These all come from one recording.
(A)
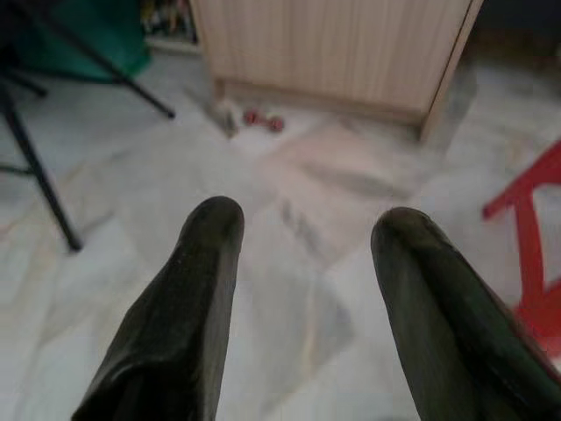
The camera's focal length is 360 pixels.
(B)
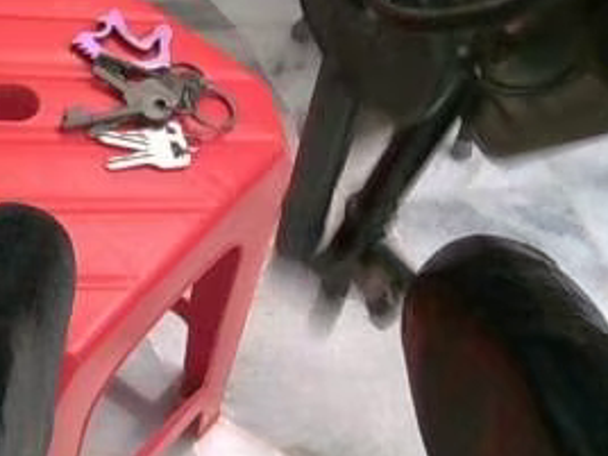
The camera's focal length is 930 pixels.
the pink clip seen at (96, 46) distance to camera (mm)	537
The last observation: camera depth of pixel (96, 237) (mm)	469
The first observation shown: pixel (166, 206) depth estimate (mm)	775
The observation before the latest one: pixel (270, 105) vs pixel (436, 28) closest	pixel (436, 28)
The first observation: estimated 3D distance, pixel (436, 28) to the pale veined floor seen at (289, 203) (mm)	440
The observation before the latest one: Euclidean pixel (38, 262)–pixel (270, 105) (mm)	649
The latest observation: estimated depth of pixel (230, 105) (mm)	550
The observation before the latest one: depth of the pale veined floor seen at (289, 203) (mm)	778
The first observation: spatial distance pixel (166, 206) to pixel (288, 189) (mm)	271
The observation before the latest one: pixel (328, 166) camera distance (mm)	838
